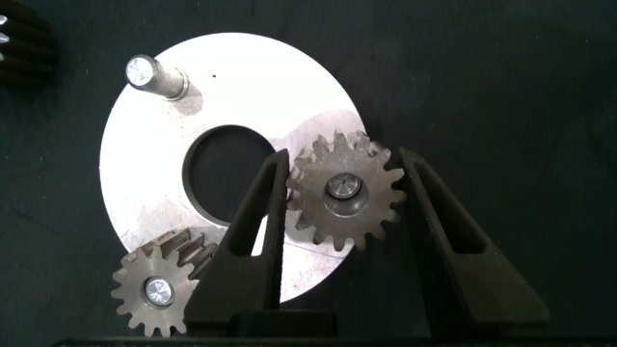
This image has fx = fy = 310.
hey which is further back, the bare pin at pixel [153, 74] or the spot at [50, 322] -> The spot at [50, 322] sits farther back.
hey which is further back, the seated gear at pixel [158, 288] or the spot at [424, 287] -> The seated gear at pixel [158, 288] sits farther back.
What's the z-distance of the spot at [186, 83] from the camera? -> Somewhere near 15.5 cm.
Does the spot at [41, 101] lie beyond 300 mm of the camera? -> no
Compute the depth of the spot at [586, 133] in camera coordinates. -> 15.1 cm.
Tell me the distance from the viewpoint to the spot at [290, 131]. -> Maybe 15.5 cm.
